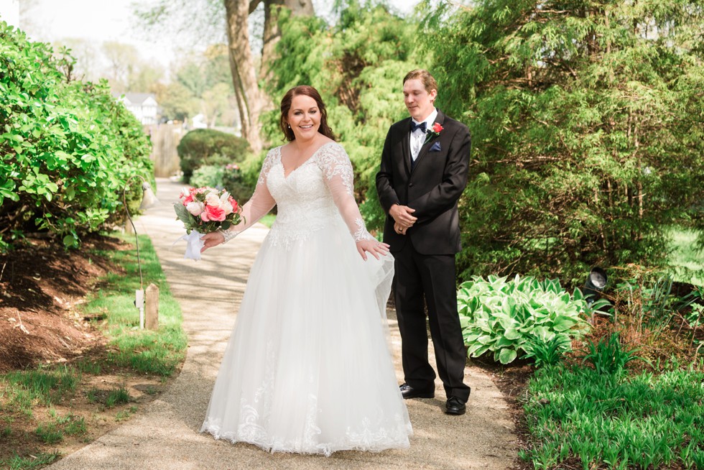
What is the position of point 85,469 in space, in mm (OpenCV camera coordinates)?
(-1307, 1152, 3406)

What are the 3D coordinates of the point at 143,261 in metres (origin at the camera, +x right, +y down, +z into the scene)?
(-2.94, 0.37, 9.76)

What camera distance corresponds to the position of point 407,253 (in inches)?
180

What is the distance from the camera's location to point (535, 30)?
21.4 feet

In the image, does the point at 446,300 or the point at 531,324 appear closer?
the point at 446,300

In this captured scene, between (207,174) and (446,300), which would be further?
(207,174)

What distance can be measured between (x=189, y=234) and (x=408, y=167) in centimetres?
148

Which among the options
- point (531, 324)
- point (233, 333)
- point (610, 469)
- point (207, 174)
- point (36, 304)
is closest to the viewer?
point (610, 469)

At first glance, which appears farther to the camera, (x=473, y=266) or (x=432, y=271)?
(x=473, y=266)

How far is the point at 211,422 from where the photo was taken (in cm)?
398

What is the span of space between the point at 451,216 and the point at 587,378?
150 centimetres

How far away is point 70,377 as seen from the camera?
471 cm

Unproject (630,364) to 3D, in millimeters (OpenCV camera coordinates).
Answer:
(2033, 947, 5066)

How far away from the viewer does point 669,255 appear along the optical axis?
6.88 m

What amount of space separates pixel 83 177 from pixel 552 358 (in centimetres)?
397

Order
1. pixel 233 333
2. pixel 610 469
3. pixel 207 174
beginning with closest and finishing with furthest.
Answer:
pixel 610 469
pixel 233 333
pixel 207 174

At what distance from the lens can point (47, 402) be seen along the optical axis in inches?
167

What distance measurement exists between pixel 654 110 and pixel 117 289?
591cm

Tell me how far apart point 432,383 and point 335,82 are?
10.7 meters

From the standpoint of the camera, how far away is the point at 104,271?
8.71m

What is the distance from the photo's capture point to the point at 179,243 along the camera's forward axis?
1206 cm

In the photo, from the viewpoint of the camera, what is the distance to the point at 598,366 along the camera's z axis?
15.9 ft

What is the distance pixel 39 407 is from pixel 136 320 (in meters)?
2.22
